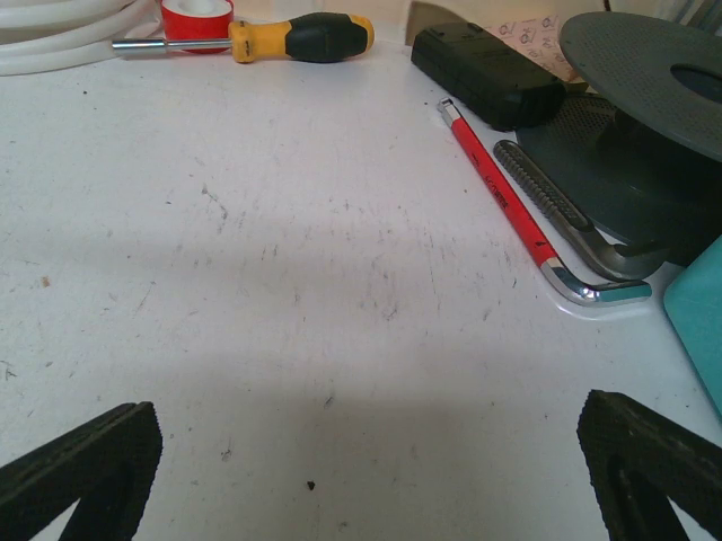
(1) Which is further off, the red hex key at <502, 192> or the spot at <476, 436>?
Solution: The red hex key at <502, 192>
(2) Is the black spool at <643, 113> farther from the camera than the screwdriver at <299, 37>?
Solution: No
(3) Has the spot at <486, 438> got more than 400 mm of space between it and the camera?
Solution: No
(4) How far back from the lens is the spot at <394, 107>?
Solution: 318 mm
